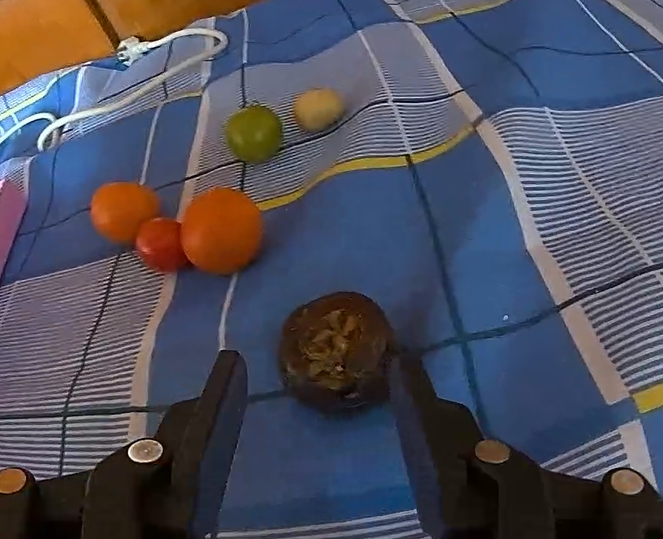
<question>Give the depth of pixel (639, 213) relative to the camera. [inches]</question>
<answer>6.4 in</answer>
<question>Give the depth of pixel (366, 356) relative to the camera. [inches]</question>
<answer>5.7 in</answer>
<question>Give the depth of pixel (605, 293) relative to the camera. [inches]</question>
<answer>5.7 in</answer>
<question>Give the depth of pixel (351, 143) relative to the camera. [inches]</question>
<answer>9.4 in</answer>
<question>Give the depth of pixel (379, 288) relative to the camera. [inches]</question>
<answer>7.1 in</answer>
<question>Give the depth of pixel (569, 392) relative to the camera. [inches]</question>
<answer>5.1 in</answer>
